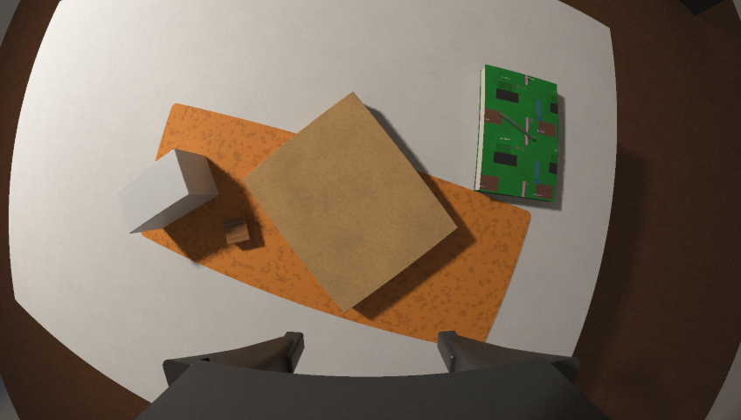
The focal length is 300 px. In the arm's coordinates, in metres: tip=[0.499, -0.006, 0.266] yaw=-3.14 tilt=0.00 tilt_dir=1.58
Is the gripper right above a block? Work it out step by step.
Block: at (238, 229)
Going straight down, the gripper lands at: (370, 245)
Error right in the image ≈ -0.199 m
Error up in the image ≈ 0.017 m
Image right, in the arm's axes = (cos(yaw), sin(yaw)) = (cos(-3.14), sin(-3.14)) = (-1.000, -0.002)
Image up, in the arm's axes = (-sin(yaw), cos(yaw)) = (0.002, -1.000)
Move = error right × image right + error up × image up = -0.199 × (-1.000, -0.002) + 0.017 × (0.002, -1.000) = (0.199, -0.017) m
Goal = tip + move = (0.499, -0.006) + (0.199, -0.017) = (0.698, -0.023) m
Length of the move = √(0.199² + (-0.017)²) = 0.200 m
Lined up (within 0.02 m)? 0.200 ≥ 0.02, so no
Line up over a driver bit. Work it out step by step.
Driver bit: at (516, 126)
Going straight down, the gripper lands at: (370, 245)
Error right in the image ≈ 0.222 m
Error up in the image ≈ 0.173 m
Image right, in the arm's axes = (cos(yaw), sin(yaw)) = (cos(-3.14), sin(-3.14)) = (-1.000, -0.002)
Image up, in the arm's axes = (-sin(yaw), cos(yaw)) = (0.002, -1.000)
Move = error right × image right + error up × image up = 0.222 × (-1.000, -0.002) + 0.173 × (0.002, -1.000) = (-0.222, -0.173) m
Goal = tip + move = (0.499, -0.006) + (-0.222, -0.173) = (0.277, -0.179) m
Length of the move = √((-0.222)² + (-0.173)²) = 0.281 m
Lined up to begin with (within 0.02 m)? 0.281 ≥ 0.02, so no
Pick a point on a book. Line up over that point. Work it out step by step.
Book: at (508, 144)
Going straight down, the gripper lands at: (370, 245)
Error right in the image ≈ 0.207 m
Error up in the image ≈ 0.144 m
Image right, in the arm's axes = (cos(yaw), sin(yaw)) = (cos(-3.14), sin(-3.14)) = (-1.000, -0.002)
Image up, in the arm's axes = (-sin(yaw), cos(yaw)) = (0.002, -1.000)
Move = error right × image right + error up × image up = 0.207 × (-1.000, -0.002) + 0.144 × (0.002, -1.000) = (-0.207, -0.144) m
Goal = tip + move = (0.499, -0.006) + (-0.207, -0.144) = (0.292, -0.150) m
Length of the move = √((-0.207)² + (-0.144)²) = 0.252 m
Lined up to begin with (within 0.02 m)? 0.252 ≥ 0.02, so no
